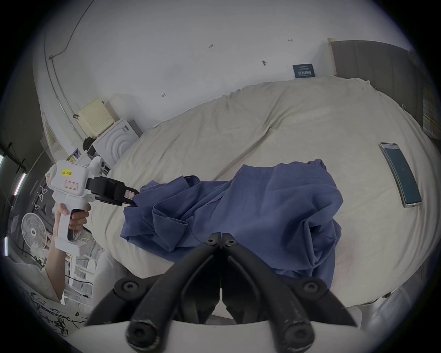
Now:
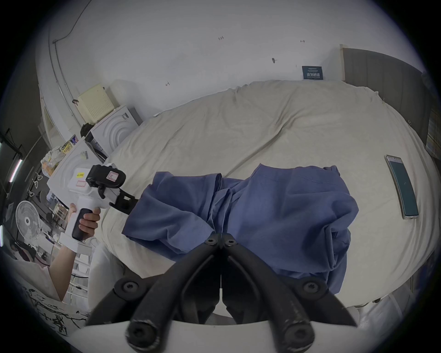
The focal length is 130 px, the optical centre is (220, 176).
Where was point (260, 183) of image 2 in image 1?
[242, 182]
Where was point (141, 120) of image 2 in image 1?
[141, 131]
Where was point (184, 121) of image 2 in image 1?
[180, 131]
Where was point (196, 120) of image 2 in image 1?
[191, 129]
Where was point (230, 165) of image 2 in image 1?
[219, 169]
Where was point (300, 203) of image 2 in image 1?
[278, 198]
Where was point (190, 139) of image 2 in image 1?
[185, 147]
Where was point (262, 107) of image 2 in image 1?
[252, 110]
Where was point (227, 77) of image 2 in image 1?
[221, 84]
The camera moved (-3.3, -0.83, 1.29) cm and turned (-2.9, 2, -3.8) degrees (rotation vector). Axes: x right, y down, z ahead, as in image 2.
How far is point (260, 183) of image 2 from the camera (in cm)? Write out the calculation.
In image 1: (242, 182)
Lens distortion: small
Corrected for the turn = (242, 182) rotated by (2.9, -2, 3.8) degrees = (237, 177)
Parallax in x = 237 − 260 = -23 px
Pixels from centre = 237 − 220 = 17 px
Depth = (focal length × move right − pixels from centre × move ahead) ÷ parallax = (130 × (-3.3) − 17 × 1.29) ÷ (-23) = (-429 − 21.93) ÷ (-23) = -450.93 ÷ (-23) = 19.6 cm
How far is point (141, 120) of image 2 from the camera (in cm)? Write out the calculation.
In image 1: (141, 131)
Lens distortion: too large to triangulate
Depth by eye ≈ 141.6 cm
